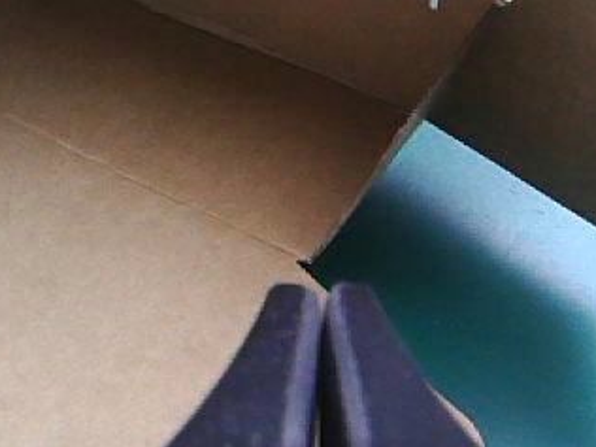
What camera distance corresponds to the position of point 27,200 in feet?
1.208

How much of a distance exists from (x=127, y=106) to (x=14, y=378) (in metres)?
0.141

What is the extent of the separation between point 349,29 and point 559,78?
3.58 inches

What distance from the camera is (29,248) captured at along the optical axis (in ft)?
1.122

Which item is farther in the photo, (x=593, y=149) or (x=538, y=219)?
(x=538, y=219)

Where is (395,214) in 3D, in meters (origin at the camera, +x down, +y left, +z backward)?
(-0.004, -0.042, -0.400)

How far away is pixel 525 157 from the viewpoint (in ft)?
1.244

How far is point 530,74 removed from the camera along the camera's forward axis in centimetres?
34.5

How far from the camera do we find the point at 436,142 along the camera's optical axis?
17.06 inches

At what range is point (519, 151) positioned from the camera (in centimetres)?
38.0

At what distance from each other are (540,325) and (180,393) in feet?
0.464

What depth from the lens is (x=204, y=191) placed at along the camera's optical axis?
1.237ft

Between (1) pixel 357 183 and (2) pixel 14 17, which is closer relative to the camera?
(1) pixel 357 183

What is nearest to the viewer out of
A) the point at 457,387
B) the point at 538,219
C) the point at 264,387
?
the point at 264,387

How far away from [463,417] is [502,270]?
71mm

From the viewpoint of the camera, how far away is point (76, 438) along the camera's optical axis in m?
0.295

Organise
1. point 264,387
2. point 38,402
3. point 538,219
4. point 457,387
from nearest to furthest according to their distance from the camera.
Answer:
point 264,387 → point 38,402 → point 457,387 → point 538,219

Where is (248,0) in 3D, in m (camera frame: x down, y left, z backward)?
(-0.098, 0.022, -0.402)

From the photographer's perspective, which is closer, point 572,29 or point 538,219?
point 572,29

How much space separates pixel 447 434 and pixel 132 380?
231 mm

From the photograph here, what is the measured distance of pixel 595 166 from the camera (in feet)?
1.166

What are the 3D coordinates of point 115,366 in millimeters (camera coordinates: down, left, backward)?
(45, 58, -309)

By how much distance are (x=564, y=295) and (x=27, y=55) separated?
25.9cm
